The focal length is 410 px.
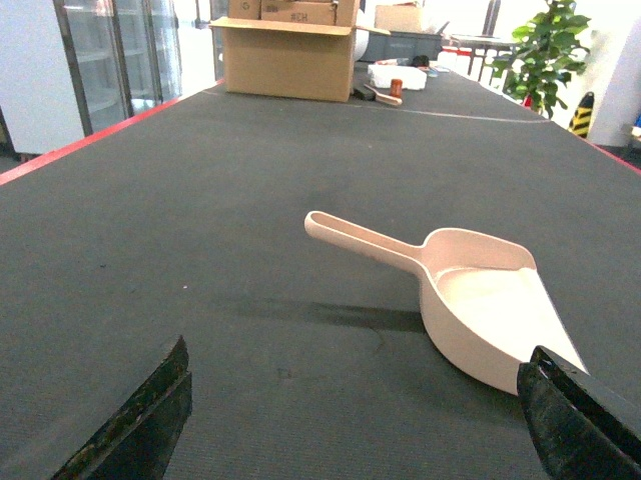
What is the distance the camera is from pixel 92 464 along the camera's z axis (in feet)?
0.214

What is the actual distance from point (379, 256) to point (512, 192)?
511 millimetres

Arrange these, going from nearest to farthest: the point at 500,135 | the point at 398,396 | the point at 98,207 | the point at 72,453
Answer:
the point at 72,453 < the point at 398,396 < the point at 98,207 < the point at 500,135

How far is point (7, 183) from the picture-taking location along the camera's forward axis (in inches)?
25.53

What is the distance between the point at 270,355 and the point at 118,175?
526mm

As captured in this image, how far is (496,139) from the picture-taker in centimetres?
112.0

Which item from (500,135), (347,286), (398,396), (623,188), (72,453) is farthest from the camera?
(500,135)

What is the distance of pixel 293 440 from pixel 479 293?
271mm

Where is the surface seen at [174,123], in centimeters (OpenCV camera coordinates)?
(-40.3, -33.1, 105.0)

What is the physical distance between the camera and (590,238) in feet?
2.041

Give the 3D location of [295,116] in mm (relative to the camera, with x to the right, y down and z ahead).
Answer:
(-98, -398, 1198)

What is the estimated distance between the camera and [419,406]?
324mm

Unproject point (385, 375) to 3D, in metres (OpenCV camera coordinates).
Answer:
(0.049, 0.110, 0.350)

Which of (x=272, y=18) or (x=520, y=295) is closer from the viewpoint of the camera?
(x=520, y=295)

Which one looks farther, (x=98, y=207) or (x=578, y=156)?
(x=578, y=156)

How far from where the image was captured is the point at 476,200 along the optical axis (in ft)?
2.400

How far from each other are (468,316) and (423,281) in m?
0.084

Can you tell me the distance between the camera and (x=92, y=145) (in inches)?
33.30

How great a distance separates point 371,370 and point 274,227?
28.6 centimetres

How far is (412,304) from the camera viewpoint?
0.437 metres

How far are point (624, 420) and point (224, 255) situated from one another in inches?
18.47

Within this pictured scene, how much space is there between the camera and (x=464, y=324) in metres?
0.328

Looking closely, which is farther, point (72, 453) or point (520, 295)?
point (520, 295)
